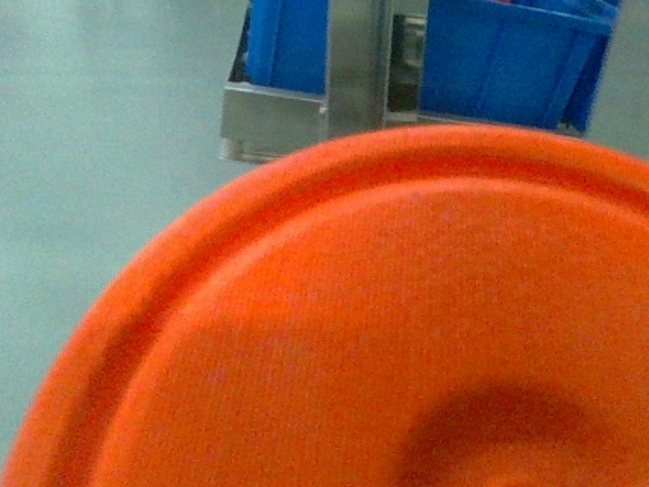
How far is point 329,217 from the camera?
0.297ft

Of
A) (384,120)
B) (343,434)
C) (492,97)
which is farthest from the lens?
(492,97)

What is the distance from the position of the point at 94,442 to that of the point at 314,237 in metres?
0.040

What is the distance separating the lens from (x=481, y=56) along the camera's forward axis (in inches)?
31.76

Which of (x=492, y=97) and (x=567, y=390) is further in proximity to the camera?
(x=492, y=97)

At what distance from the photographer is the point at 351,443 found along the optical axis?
3.05 inches

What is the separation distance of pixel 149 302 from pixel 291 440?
2.7 cm

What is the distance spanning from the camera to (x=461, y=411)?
0.080 meters

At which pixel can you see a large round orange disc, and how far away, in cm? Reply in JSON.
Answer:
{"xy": [423, 364], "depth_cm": 8.1}

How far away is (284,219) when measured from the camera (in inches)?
3.59

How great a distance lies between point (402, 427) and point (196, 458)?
0.085 feet

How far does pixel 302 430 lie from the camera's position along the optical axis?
0.077 meters

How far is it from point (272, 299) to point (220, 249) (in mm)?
11

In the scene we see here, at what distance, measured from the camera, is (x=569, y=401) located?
0.081m

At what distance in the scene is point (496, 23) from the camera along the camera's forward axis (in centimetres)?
77.9

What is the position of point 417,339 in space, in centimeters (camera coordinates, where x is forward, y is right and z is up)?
(8.1, 1.2, -1.3)

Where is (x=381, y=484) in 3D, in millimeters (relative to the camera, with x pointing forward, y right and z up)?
(76, 7, -30)

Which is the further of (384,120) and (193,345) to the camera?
(384,120)
